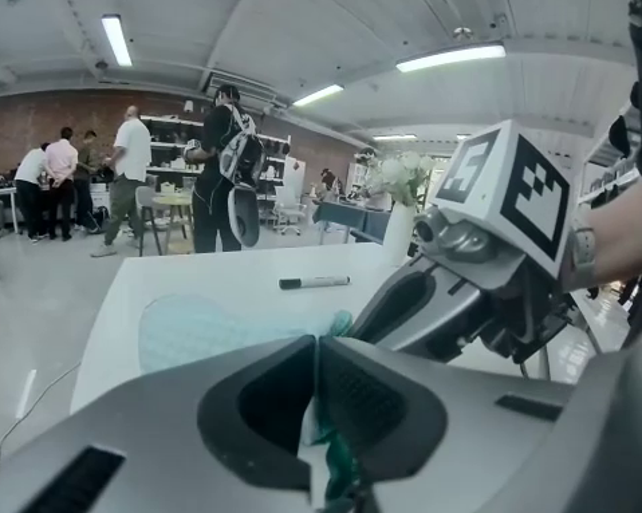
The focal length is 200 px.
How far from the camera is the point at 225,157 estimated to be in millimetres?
1161

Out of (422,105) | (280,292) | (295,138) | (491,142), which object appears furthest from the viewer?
(295,138)

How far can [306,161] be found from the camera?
15.128ft

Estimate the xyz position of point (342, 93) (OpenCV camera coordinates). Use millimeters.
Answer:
(441, -3147, 3204)

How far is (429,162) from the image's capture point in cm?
41.9

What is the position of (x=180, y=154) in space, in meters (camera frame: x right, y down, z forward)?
(-2.407, -1.713, 2.769)

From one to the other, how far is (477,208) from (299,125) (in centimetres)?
521.9

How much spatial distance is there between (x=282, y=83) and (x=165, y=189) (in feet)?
9.583

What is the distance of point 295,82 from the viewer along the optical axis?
299.1 centimetres

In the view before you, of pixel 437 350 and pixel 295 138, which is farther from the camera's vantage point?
pixel 295 138

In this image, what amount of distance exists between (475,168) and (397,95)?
168.57 inches

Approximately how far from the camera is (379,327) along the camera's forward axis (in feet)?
0.518

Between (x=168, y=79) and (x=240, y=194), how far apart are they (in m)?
3.859

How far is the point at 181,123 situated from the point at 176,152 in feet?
1.671

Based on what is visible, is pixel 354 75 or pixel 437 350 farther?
pixel 354 75

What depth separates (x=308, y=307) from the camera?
12.69 inches

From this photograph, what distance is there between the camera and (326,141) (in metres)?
4.773

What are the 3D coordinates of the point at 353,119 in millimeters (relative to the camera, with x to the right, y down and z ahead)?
(860, -3522, 4547)

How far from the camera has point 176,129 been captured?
258.9cm

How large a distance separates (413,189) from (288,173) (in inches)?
169.44

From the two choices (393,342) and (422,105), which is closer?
(393,342)

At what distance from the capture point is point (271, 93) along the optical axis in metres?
3.197

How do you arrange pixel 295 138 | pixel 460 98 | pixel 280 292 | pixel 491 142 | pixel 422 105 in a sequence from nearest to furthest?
pixel 491 142
pixel 280 292
pixel 460 98
pixel 422 105
pixel 295 138
